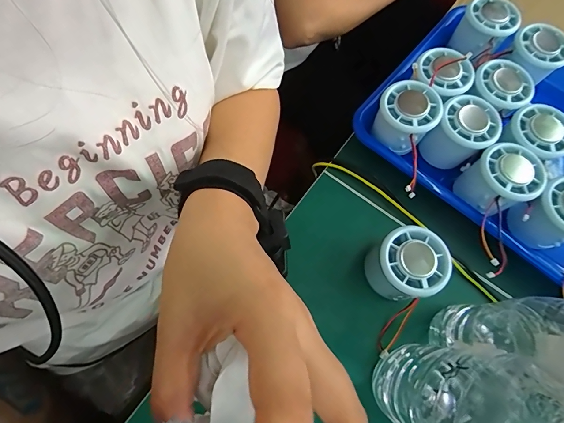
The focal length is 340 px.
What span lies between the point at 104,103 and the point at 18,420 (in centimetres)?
38.6

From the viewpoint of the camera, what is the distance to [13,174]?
0.17 metres

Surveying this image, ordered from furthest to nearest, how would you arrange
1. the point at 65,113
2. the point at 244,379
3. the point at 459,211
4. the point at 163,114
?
the point at 459,211
the point at 163,114
the point at 65,113
the point at 244,379

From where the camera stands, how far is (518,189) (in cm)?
30.9

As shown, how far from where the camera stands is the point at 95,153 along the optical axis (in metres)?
0.19

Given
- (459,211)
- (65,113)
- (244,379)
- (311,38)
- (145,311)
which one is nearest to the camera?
(244,379)

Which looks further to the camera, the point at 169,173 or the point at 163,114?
the point at 169,173

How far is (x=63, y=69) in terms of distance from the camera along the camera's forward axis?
16.2cm

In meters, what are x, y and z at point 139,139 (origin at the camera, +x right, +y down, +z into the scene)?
(-0.087, -0.044, 0.206)

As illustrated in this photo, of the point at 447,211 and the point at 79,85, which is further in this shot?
the point at 447,211

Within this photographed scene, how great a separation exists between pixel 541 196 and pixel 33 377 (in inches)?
23.95

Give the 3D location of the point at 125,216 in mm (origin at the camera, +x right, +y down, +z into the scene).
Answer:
(-123, 4, 263)

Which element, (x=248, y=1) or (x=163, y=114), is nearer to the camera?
(x=163, y=114)

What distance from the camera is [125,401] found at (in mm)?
427

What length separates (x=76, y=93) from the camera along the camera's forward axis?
0.17 metres

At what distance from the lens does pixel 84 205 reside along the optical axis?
210mm

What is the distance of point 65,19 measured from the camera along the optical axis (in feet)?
0.51

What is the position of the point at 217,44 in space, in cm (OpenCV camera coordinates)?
(-4.6, -12.0, 24.2)

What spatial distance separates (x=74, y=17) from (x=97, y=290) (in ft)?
0.65

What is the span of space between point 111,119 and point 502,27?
395 mm

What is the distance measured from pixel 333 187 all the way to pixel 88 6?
26.7cm

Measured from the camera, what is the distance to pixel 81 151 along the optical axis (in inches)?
7.18

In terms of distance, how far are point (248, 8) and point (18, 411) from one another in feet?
1.56
